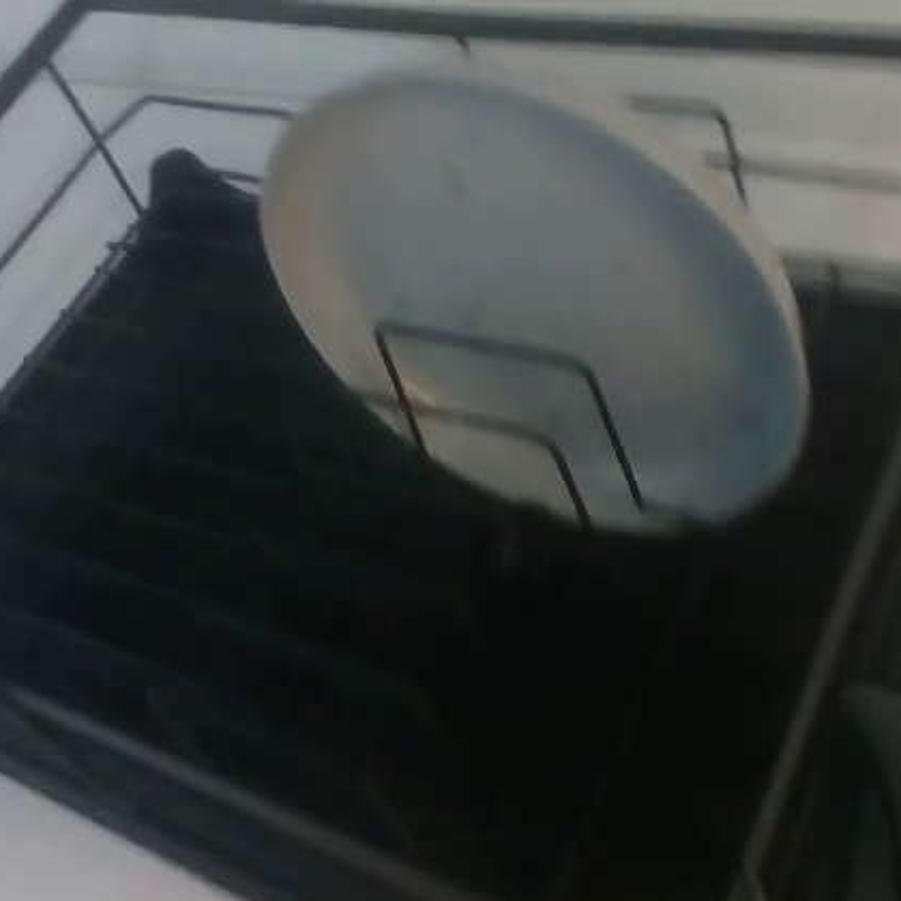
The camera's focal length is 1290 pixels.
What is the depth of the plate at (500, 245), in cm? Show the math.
True size ≈ 18.1 cm
Edge pixels: (332, 95), (762, 495)
Size in the image = √((762 - 332)² + (495 - 95)²) = 587 px
Depth = focal length × true size / size in the image = 1290 × 18.1 / 587 = 39.8 cm
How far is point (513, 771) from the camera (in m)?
0.43
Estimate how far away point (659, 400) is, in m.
0.41
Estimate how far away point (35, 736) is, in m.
0.47
